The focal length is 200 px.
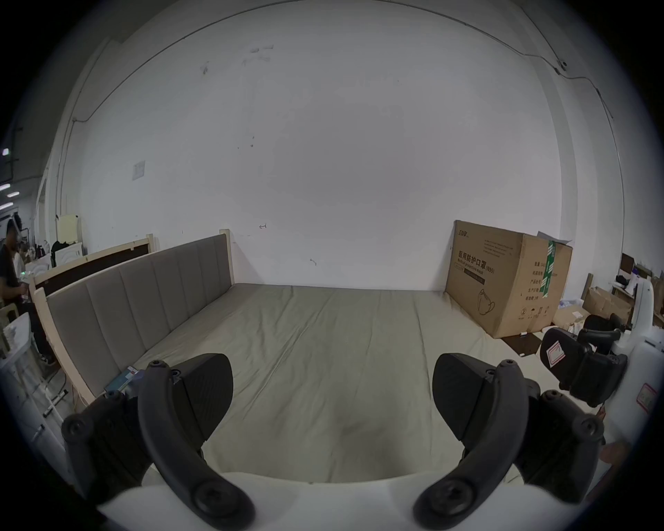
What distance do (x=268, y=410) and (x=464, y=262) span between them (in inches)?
47.23

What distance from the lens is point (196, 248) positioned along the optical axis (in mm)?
867

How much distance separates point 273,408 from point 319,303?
0.656 meters

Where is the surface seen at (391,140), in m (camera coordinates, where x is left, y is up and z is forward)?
(-0.358, 0.763, 1.005)

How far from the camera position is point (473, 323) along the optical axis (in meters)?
0.808

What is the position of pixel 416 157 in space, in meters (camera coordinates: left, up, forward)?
(-0.519, 0.670, 1.023)

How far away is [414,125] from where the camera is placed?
3.149 ft

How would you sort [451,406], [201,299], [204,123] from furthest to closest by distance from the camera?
[204,123], [201,299], [451,406]

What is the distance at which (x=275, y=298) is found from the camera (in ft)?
3.535

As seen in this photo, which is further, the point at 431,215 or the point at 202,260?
the point at 431,215

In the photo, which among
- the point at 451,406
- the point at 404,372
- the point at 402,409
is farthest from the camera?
the point at 404,372

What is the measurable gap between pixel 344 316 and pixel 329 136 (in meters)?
1.026

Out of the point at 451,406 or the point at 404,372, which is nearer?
the point at 451,406

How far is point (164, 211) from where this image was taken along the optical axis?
118.0 centimetres

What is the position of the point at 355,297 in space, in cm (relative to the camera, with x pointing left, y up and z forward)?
(-13.2, -18.0, 111.2)

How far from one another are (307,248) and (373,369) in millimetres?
833

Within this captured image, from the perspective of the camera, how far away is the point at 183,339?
24.69 inches

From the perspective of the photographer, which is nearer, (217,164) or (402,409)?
(402,409)

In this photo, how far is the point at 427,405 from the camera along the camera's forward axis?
415 mm

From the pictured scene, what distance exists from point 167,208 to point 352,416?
178.6 cm

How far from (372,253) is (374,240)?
85 mm

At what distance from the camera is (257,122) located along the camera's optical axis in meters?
1.000

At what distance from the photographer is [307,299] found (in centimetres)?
107.5
